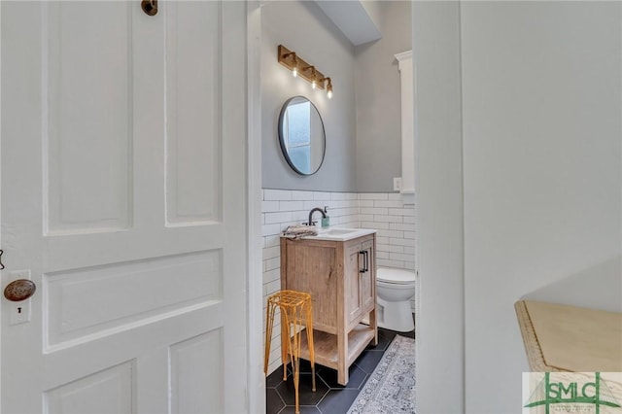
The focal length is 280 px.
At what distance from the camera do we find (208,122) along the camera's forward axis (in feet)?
3.72

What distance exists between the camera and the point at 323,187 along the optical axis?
8.34 ft

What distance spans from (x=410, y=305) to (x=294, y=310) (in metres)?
1.43

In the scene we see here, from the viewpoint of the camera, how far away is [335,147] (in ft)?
9.16

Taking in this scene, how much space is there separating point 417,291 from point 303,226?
50.2 inches

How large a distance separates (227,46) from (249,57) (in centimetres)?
11

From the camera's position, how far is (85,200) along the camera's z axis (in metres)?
0.84

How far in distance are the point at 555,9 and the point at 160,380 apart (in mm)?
1561

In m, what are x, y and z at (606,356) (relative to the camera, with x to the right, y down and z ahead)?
(0.45, 0.22, 0.43)

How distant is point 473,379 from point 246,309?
0.89 meters

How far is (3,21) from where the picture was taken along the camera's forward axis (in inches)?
27.5

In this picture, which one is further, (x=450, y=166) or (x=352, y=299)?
(x=352, y=299)

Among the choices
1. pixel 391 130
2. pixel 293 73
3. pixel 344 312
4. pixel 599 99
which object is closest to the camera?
pixel 599 99

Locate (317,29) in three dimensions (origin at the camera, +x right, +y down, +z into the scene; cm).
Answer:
(6, -155, 248)

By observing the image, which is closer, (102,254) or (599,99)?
(599,99)

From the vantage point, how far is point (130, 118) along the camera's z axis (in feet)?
3.03

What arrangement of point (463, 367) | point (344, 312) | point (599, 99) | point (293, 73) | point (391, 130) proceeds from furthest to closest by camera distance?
point (391, 130) > point (293, 73) > point (344, 312) > point (463, 367) > point (599, 99)

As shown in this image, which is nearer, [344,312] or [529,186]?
[529,186]

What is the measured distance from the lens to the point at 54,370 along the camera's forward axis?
2.56ft

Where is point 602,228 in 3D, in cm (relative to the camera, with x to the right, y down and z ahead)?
(62, 5, 60)

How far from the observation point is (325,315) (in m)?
1.87

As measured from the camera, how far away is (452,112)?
29.3 inches

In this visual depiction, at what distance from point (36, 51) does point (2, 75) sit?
11cm
